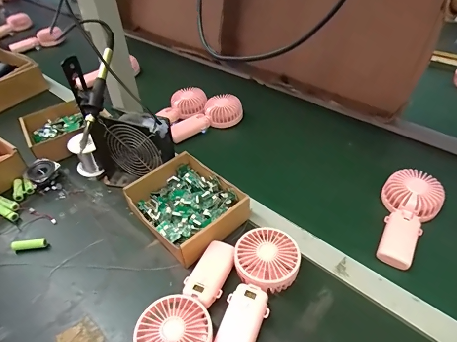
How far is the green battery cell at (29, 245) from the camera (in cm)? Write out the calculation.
Edges: (10, 246), (47, 242)
Actual size ≈ 5.8 cm
Size in the image = sqrt((47 - 10)^2 + (246 - 242)^2) = 37 px
Focal length ≈ 330 px
Distance from the camera = focal length * actual size / size in the image = 330 * 5.8 / 37 = 51.7 cm
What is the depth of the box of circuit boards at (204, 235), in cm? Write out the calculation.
Edges: (159, 166), (221, 240)
Actual size ≈ 16.0 cm
Size in the image = sqrt((221 - 159)^2 + (240 - 166)^2) = 97 px
Distance from the camera = focal length * actual size / size in the image = 330 * 16.0 / 97 = 54.4 cm
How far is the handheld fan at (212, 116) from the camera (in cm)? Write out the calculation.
Edges: (170, 128), (242, 106)
Actual size ≈ 17.0 cm
Size in the image = sqrt((242 - 170)^2 + (128 - 106)^2) = 75 px
Distance from the camera = focal length * actual size / size in the image = 330 * 17.0 / 75 = 74.8 cm
